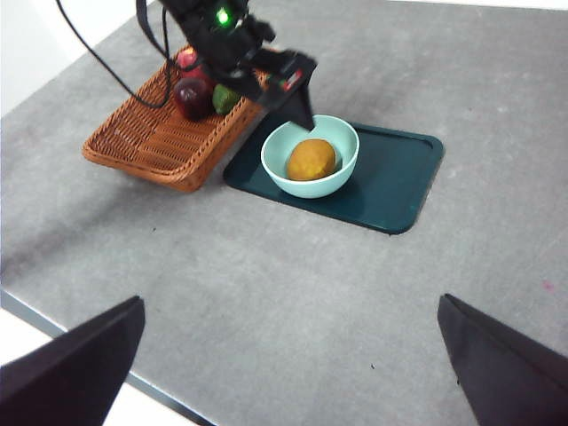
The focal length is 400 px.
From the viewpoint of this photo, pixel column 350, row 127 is 19 in away.
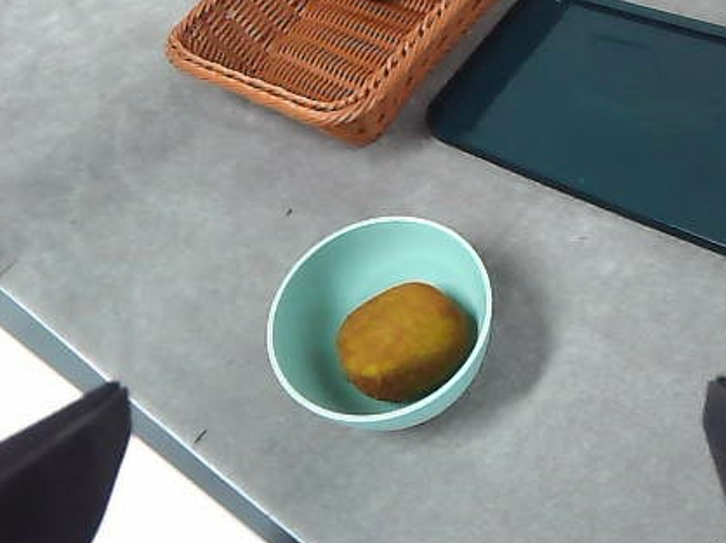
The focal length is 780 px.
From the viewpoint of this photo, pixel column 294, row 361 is 17 in away.
